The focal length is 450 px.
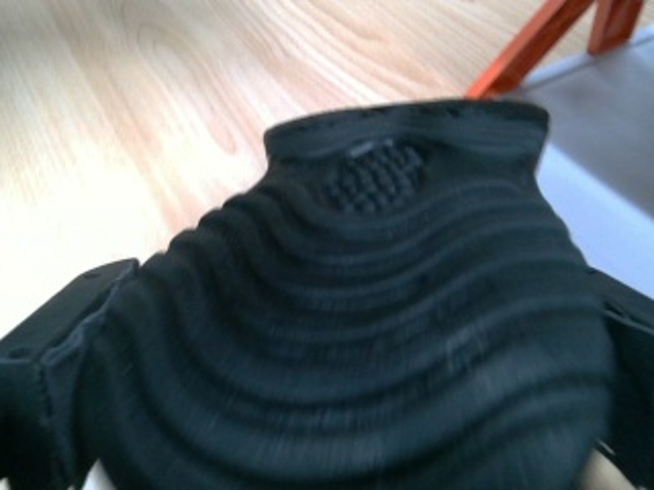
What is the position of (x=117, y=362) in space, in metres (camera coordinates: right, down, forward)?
(-0.033, 0.018, 0.067)

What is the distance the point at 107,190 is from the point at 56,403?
144mm

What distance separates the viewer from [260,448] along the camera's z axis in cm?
6.0

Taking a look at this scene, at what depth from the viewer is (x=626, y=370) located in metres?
0.07

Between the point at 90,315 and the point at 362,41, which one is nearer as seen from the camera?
the point at 90,315

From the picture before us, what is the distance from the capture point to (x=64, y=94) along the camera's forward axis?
0.704 feet

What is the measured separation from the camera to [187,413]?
0.06 metres

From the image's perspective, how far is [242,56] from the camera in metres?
0.25

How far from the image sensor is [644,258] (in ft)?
0.63

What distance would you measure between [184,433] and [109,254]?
12.5 centimetres

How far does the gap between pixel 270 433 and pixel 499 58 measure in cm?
22.0

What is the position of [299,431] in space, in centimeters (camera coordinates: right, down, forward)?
(-0.4, 2.6, 6.1)

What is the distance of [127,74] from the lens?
0.23 meters

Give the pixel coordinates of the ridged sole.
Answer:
(354, 327)

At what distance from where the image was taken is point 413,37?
0.29 m

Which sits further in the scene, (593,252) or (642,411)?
(593,252)

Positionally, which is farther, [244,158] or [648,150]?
[648,150]

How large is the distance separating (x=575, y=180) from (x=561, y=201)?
0.02 meters
